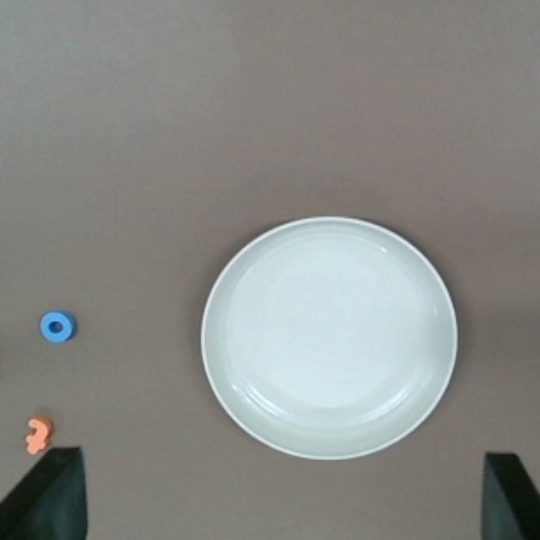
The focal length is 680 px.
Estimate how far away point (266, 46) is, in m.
0.51
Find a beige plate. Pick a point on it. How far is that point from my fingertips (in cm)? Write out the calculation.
Where the fingertips would meet: at (290, 467), depth ≈ 16.4 cm
Beige plate: at (331, 339), depth ≈ 54.4 cm
Ahead = object depth - fingertip depth = 54.4 - 16.4 = 38.0 cm
Right of the fingertips ≈ 0.8 cm
Down from the fingertips ≈ 3.6 cm
Distance = √(ahead² + right² + down²) = √(38.0² + 0.8² + 3.6²) = 38.2 cm
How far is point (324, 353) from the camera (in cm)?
54.6
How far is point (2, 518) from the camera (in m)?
0.12
